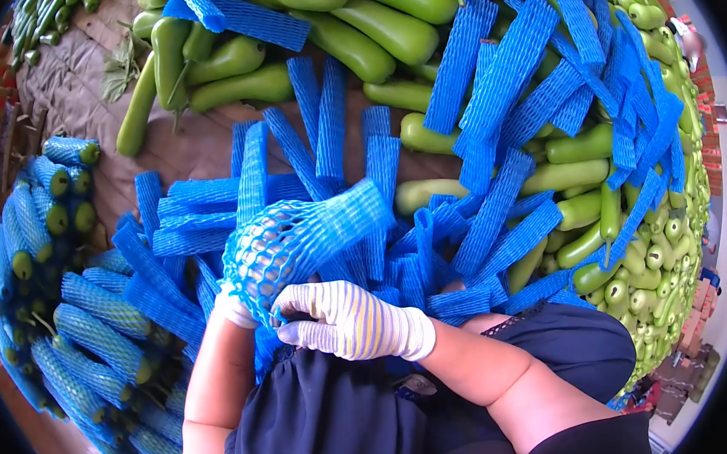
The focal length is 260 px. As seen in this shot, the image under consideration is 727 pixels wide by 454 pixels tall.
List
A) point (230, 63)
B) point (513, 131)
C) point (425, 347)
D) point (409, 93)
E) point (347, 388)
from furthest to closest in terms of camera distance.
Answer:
point (409, 93), point (513, 131), point (230, 63), point (425, 347), point (347, 388)

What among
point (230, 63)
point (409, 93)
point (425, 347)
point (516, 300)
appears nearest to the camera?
point (425, 347)

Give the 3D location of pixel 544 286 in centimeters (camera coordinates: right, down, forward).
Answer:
(40.6, 14.0, 47.4)

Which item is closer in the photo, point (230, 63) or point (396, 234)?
point (230, 63)

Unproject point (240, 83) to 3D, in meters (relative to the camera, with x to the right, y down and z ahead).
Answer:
(-0.212, -0.247, 0.366)

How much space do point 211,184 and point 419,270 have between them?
372 millimetres

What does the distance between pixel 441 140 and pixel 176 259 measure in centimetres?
52.8

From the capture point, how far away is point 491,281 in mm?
438

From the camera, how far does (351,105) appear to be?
444 millimetres

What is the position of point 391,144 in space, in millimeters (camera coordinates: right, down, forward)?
(47, -137, 419)

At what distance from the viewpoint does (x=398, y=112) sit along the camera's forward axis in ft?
1.474

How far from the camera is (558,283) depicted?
476mm

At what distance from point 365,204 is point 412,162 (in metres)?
0.279

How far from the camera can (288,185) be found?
0.400 m

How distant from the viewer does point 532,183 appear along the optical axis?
0.427 meters

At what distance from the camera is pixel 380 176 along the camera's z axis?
0.416m

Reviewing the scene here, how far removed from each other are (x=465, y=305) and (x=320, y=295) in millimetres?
329

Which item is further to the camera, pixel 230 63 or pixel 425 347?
pixel 230 63

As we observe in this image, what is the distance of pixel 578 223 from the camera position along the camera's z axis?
38.1 centimetres

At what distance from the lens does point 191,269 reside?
1.344 ft

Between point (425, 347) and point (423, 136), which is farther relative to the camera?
point (423, 136)

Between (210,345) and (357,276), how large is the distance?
0.256 metres

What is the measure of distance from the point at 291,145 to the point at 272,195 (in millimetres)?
86
